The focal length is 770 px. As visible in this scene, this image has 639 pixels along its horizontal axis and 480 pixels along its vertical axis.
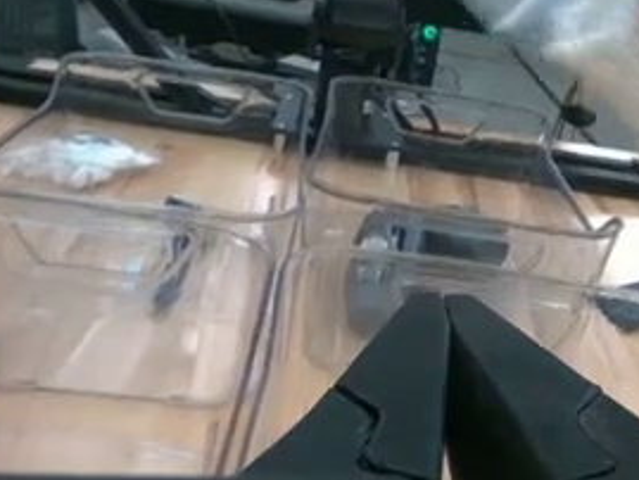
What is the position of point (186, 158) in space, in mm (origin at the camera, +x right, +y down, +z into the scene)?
(-114, -73, 683)

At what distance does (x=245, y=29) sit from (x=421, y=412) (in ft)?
3.56

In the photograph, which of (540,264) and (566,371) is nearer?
(566,371)

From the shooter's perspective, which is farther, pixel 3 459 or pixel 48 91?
pixel 48 91

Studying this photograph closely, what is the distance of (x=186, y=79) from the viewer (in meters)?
0.75

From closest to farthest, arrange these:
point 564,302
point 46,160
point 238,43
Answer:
point 564,302 → point 46,160 → point 238,43

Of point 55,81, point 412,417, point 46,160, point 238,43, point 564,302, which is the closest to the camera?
point 412,417

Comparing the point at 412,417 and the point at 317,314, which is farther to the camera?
the point at 317,314

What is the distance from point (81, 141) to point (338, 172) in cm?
22.1

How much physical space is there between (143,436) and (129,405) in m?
0.02

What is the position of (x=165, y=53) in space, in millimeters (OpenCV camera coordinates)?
(-146, -179, 740)

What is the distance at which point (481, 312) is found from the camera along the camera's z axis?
0.10 meters

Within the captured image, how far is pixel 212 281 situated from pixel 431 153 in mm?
456

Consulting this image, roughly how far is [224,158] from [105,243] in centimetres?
37.3

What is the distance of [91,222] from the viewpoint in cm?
32.1

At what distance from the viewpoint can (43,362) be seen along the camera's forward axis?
1.213 feet

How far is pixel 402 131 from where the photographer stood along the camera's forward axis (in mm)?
750

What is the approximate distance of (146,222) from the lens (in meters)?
0.32

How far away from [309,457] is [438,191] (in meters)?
0.65

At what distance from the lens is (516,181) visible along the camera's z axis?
757 mm

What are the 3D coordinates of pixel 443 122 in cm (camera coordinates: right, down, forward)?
(12.6, -11.9, 76.8)

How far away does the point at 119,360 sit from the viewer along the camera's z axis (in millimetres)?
366

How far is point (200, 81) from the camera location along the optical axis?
76.5 cm
